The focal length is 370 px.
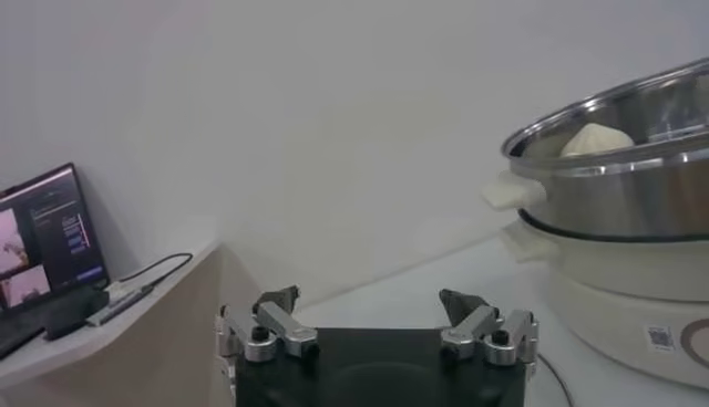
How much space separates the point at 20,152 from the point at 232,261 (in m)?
0.462

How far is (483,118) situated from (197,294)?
658 millimetres

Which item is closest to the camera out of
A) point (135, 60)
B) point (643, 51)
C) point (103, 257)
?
point (643, 51)

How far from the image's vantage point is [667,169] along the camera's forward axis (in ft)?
0.796

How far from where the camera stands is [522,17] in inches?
23.74

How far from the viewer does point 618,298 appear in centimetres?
31.6

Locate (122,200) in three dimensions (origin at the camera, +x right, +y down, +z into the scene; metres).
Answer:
(-0.463, -0.009, 0.715)

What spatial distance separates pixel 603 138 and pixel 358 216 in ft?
1.353

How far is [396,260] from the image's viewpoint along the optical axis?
71.8 centimetres

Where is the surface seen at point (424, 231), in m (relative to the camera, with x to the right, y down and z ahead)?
(0.132, 0.051, 0.701)

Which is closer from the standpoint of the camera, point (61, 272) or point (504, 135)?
point (504, 135)

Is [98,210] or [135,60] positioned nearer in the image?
[135,60]

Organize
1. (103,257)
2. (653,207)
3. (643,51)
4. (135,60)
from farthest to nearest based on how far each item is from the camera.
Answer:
(103,257), (135,60), (643,51), (653,207)

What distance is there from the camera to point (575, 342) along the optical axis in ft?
1.290

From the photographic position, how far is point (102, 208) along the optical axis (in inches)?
28.37

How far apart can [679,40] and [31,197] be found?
1.203 m

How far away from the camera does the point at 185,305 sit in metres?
0.756

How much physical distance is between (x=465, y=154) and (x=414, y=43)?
0.700 feet

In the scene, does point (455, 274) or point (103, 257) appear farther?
point (103, 257)

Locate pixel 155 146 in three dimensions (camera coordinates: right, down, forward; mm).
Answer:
(-382, -112, 690)

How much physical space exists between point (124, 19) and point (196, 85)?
0.168 meters

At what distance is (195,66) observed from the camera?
655 millimetres

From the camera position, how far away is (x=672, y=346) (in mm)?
297
